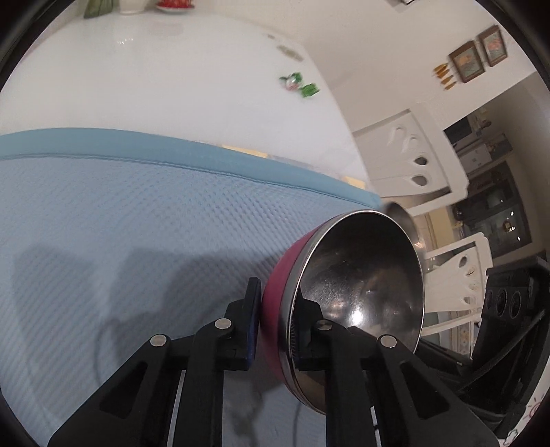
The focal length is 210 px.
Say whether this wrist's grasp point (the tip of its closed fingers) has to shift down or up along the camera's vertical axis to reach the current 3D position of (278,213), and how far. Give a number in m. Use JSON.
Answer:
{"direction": "up", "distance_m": 0.051}

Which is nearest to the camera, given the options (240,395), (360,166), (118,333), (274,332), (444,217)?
(274,332)

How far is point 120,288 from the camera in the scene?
0.386 ft

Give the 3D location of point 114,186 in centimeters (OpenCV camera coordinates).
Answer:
(-12.8, -3.5, 13.4)

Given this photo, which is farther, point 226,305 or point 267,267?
point 267,267

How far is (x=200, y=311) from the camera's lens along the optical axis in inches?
5.67

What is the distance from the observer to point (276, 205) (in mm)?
209

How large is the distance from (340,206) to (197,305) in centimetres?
20.3

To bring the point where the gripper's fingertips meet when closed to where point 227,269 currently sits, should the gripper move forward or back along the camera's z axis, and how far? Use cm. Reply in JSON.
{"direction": "forward", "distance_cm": 3.4}

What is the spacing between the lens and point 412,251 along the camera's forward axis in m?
0.12

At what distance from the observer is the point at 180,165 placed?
16.9 cm

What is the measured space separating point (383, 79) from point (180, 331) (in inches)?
41.30

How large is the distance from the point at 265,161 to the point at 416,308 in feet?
0.66

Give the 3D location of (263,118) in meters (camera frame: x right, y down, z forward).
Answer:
(-0.012, -0.154, 0.262)

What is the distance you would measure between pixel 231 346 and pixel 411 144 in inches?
27.27

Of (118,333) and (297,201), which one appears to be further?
(297,201)

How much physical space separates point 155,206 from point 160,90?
0.545ft

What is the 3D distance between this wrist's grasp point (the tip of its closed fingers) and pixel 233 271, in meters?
0.05

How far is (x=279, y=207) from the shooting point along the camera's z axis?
21.0cm

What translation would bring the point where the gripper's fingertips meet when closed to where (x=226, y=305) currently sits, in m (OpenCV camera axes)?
(-0.036, 0.024, 0.025)

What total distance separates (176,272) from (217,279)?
0.03 metres

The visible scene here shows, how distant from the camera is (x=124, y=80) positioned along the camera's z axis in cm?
17.0

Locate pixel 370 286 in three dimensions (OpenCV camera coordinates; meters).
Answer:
(0.075, 0.043, 0.145)

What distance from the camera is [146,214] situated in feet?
0.47

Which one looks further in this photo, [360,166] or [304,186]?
[360,166]

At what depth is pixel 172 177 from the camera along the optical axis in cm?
16.3

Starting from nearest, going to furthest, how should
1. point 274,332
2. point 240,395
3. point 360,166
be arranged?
point 274,332
point 240,395
point 360,166
